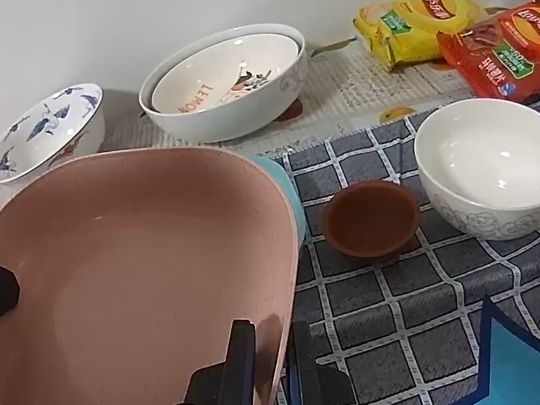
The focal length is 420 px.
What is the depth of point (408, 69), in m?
0.46
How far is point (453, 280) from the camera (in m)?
0.26
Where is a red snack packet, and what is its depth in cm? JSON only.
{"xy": [525, 51], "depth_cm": 34.0}
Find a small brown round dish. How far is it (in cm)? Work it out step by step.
Position in the image: (369, 221)
Edge pixels: (322, 220), (419, 220)
Apparent size = 419 - 322 = 97 px
True size ≈ 7.1 cm
Distance = focal length · true size / apparent size = 420 · 7.1 / 97 = 30.7 cm
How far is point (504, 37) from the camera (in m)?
0.35
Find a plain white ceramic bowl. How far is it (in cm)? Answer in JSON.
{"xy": [495, 163], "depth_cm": 30.3}
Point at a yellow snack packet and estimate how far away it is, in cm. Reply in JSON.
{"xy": [399, 29], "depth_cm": 42.7}
